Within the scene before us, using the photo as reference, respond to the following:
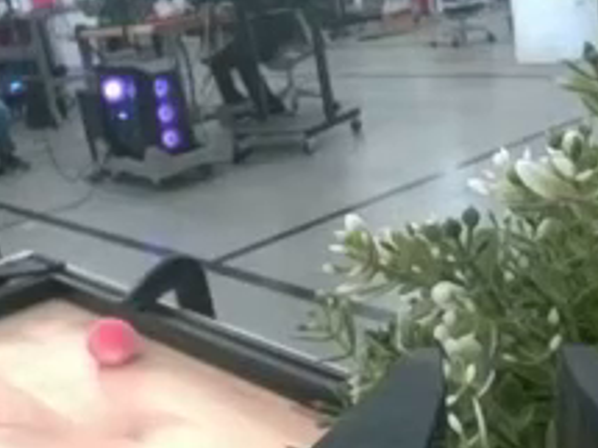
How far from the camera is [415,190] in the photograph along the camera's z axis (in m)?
4.075

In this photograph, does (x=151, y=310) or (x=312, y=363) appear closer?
(x=312, y=363)

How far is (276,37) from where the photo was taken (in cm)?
524.3

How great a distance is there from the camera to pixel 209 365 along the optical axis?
617 millimetres

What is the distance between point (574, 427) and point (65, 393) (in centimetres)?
56.2

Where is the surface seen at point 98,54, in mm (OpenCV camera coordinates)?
(-1072, -926, 5105)

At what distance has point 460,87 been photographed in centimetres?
532.1

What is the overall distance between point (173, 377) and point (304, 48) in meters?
4.806

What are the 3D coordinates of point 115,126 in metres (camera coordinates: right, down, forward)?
(-1.007, -0.545, 5.228)

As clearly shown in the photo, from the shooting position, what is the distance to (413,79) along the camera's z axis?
5589 mm

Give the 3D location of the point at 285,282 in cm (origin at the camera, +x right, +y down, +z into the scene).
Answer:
(-4.0, 21.6, 336.8)

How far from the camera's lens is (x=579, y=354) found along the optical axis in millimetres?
97

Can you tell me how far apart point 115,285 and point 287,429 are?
30.0 cm

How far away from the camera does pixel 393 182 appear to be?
4294 millimetres

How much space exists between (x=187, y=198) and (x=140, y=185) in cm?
51.8

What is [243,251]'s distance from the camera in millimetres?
3740

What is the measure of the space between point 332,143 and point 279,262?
172.2 cm

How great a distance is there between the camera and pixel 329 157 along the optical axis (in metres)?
4.975

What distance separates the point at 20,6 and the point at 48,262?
14.551 ft
